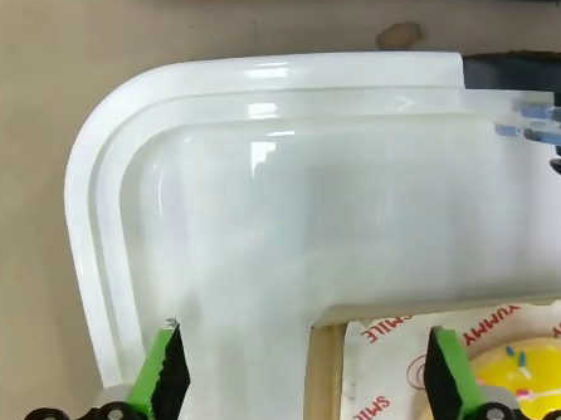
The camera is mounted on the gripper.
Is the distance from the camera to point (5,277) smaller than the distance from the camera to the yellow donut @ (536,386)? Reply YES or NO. NO
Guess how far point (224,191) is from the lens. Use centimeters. Looks like 15.8 cm.
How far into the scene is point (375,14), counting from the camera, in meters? About 0.150 m.
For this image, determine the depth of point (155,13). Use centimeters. 15.2 cm, roughly.
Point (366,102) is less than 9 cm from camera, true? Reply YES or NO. NO
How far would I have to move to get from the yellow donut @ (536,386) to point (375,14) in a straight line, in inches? 5.8 in
